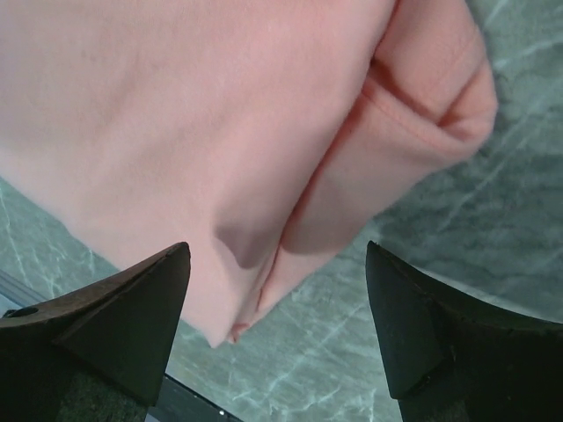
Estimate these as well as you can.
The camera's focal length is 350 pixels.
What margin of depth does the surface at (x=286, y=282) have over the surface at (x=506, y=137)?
It's 2.4in farther away.
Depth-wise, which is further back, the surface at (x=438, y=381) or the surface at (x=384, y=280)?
I think the surface at (x=384, y=280).
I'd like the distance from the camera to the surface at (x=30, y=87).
The surface at (x=30, y=87) sits about 6.4in away.
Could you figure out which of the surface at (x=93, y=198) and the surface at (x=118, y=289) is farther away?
That would be the surface at (x=93, y=198).
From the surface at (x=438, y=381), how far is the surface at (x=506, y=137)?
Straight line: 3.1in.
